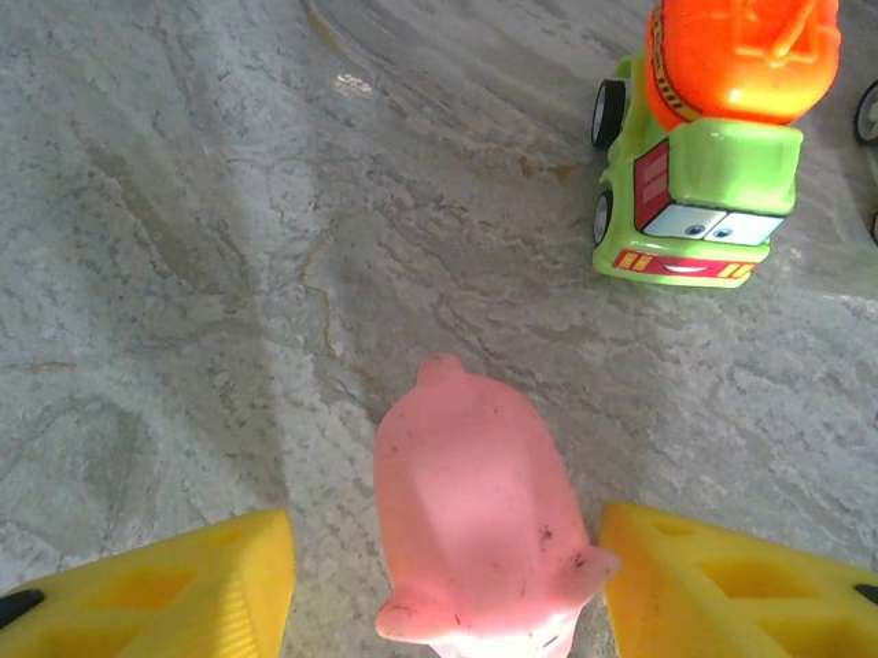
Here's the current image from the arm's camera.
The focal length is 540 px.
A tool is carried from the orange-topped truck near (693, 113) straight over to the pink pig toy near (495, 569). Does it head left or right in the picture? left
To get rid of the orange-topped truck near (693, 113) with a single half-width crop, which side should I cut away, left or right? right
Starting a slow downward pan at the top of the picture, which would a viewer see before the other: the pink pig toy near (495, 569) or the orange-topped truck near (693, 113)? the orange-topped truck
